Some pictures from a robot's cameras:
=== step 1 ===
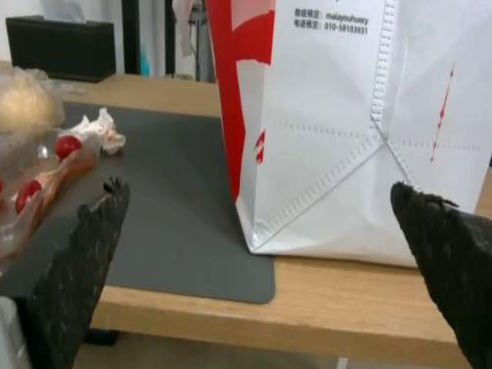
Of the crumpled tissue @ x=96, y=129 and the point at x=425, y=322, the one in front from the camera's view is the point at x=425, y=322.
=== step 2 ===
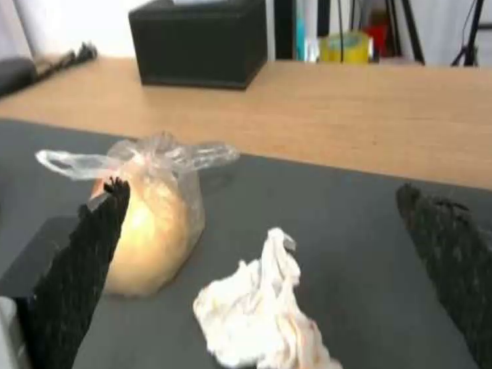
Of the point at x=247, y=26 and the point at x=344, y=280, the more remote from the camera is the point at x=247, y=26.
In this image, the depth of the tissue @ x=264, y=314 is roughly one hundred ninety-eight millimetres.
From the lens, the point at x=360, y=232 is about two hundred seventy millimetres away.
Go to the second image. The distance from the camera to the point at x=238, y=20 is four hundred sixty-five millimetres.
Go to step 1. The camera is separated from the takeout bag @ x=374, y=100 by two hundred sixty-six millimetres.
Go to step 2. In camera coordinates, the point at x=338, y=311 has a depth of two hundred twenty-three millimetres.
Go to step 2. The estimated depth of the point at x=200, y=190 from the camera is three hundred twenty-seven millimetres.
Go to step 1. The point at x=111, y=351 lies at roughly one thousand one hundred thirty-three millimetres from the camera.
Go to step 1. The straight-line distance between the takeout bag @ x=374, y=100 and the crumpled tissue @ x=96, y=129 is three hundred fifty millimetres.
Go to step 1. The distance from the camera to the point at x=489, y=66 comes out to two hundred fifty-eight millimetres.
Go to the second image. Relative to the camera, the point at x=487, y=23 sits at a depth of two thousand two hundred sixty-one millimetres.
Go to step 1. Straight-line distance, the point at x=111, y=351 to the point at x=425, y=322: one thousand one hundred thirty-three millimetres.
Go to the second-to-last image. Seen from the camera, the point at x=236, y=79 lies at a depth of two hundred ninety-two millimetres.
